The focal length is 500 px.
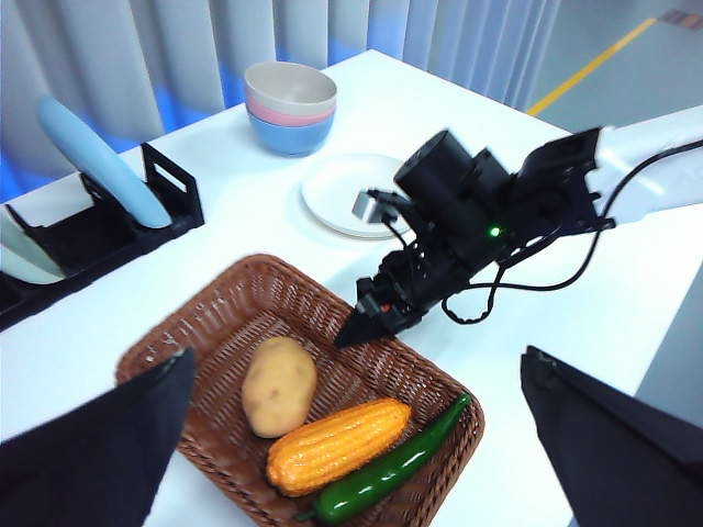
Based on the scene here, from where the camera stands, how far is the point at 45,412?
500 millimetres

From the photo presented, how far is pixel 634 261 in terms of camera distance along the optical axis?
0.725m

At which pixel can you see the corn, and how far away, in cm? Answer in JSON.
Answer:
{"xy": [335, 445], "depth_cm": 43.5}

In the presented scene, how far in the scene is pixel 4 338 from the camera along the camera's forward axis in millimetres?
555

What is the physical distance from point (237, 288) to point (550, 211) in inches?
12.88

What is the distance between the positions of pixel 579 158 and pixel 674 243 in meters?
0.535

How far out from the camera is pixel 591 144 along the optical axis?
0.345 meters

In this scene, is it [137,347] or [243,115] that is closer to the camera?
[137,347]

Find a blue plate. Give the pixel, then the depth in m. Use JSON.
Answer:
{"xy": [99, 158], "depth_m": 0.531}

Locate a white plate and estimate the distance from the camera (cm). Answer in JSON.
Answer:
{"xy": [346, 192], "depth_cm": 78.7}

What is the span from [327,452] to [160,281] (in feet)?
1.088

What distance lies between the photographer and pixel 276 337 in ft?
1.703

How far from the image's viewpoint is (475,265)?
1.343 feet

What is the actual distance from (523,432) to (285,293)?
294 mm

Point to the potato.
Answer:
[279,383]

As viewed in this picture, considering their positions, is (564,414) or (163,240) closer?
(564,414)

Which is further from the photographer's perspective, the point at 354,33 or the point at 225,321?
the point at 354,33

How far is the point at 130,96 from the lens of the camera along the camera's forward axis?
0.779 m

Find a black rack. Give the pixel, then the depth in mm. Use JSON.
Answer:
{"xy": [122, 226], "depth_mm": 665}

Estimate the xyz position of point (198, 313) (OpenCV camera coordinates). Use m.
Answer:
(-0.163, 0.049, 0.503)

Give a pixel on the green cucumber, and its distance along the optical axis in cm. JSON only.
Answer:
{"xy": [385, 471], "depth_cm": 43.5}

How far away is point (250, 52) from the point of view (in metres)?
0.918

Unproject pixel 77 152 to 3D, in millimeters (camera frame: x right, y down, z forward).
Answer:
(-299, -119, 531)
